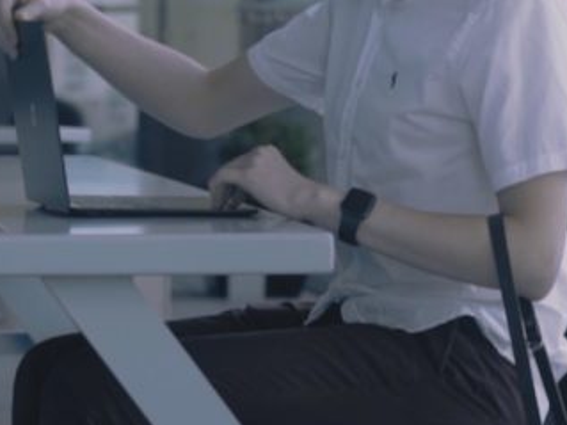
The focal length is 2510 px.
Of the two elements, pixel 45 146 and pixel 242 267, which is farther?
pixel 45 146

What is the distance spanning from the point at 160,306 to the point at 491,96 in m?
3.23

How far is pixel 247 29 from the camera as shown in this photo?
10.4 meters

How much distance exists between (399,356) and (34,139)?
0.51 meters

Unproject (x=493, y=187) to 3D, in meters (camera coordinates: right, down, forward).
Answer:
(0.21, -0.02, 2.50)

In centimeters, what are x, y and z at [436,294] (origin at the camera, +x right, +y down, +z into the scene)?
(16, 8, 258)

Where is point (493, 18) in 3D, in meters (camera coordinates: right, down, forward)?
(0.21, -0.20, 2.52)

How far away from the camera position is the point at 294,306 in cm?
289

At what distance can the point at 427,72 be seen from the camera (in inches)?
101

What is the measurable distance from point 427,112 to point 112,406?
441 mm

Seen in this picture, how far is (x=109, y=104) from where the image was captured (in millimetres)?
10574

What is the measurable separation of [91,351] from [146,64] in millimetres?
723

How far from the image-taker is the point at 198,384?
2386 millimetres

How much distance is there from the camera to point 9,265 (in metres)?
2.29

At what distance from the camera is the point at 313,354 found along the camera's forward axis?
100 inches

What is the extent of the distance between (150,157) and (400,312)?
26.2 ft

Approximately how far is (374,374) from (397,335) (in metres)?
0.05

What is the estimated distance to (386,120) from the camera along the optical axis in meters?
2.61

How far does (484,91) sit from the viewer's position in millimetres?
2477
